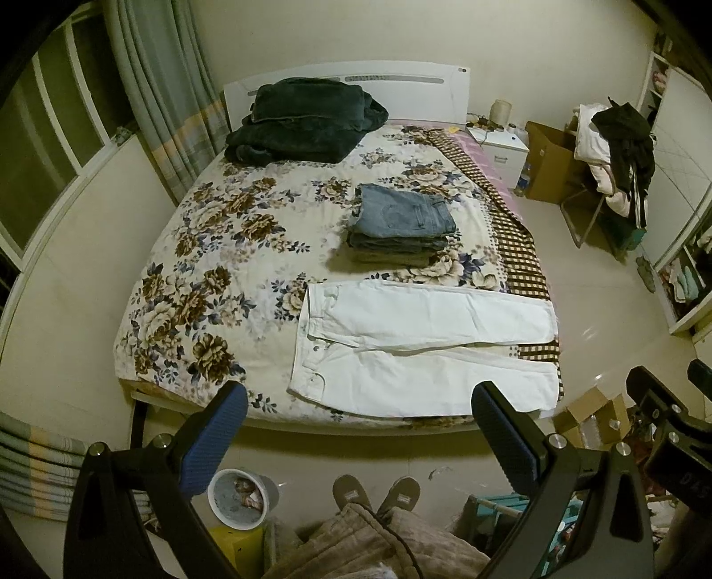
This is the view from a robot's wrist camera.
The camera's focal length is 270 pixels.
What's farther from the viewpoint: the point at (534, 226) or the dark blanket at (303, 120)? point at (534, 226)
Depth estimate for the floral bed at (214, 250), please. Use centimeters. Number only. 98.5
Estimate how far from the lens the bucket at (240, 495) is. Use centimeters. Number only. 80.5
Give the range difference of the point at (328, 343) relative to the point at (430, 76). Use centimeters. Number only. -61.0
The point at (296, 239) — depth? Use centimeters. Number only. 97.8
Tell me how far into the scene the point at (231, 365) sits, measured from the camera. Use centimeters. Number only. 76.7
